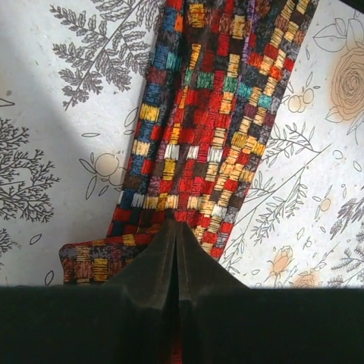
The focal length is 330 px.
- Where is the red-orange patchwork fabric necktie @ (215, 113) left-right relative to the gripper fingers, and how far in inches? Answer in JSON. Count right as positive.
- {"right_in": 0.7}
- What distance along the pointing axis separates the jaws from the red-orange patchwork fabric necktie @ (215, 113) in inches? Answer in JSON.
- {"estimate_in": 1.4}
